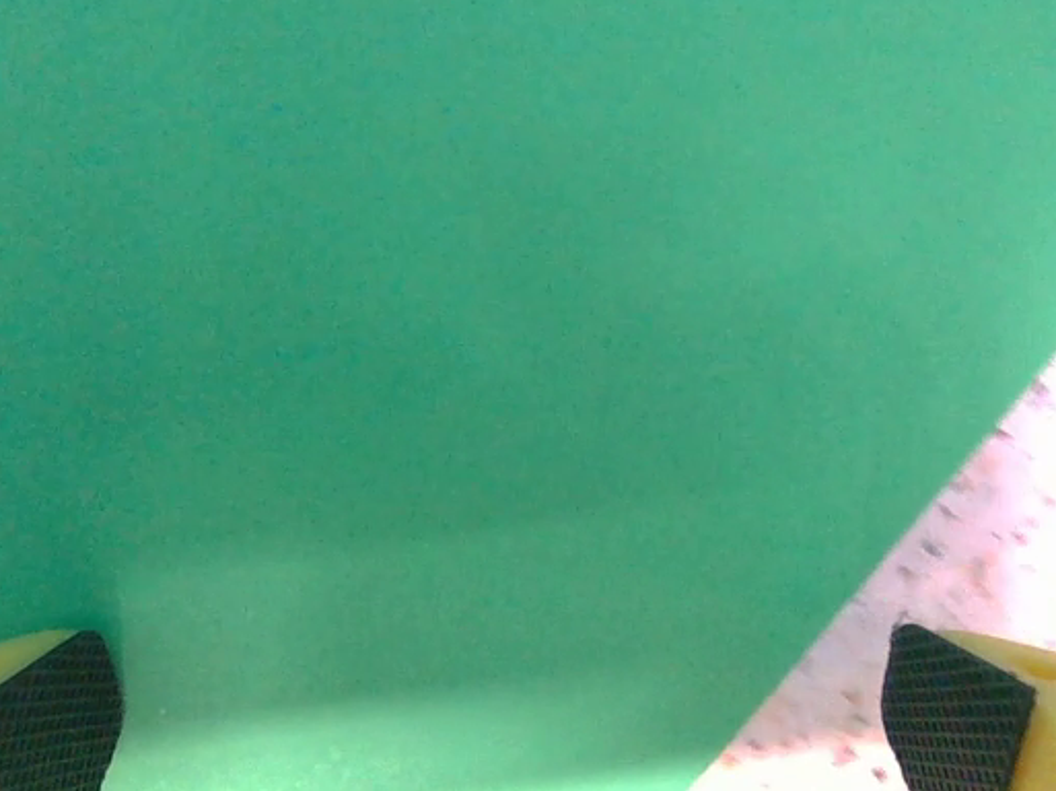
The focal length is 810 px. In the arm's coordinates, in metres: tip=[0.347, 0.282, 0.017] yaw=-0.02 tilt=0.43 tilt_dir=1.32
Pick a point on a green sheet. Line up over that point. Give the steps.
Green sheet: at (435, 305)
Where the gripper would land: (497, 654)
Gap right in the picture ≈ -0.007 m
Gap up in the picture ≈ 0.043 m
Picture right, in the arm's axes = (cos(yaw), sin(yaw)) = (cos(-0.02), sin(-0.02)) = (1.000, -0.020)
Picture up, in the arm's axes = (-sin(yaw), cos(yaw)) = (0.020, 1.000)
Move = gap right * picture right + gap up * picture up = -0.007 * (1.000, -0.020) + 0.043 * (0.020, 1.000) = (-0.006, 0.043) m
Goal = tip + move = (0.347, 0.282) + (-0.006, 0.043) = (0.341, 0.325) m
Distance to move = sqrt((-0.006)^2 + 0.043^2) = 0.043 m
Lined up before moving (within 0.02 m)? 0.043 >= 0.02, so no
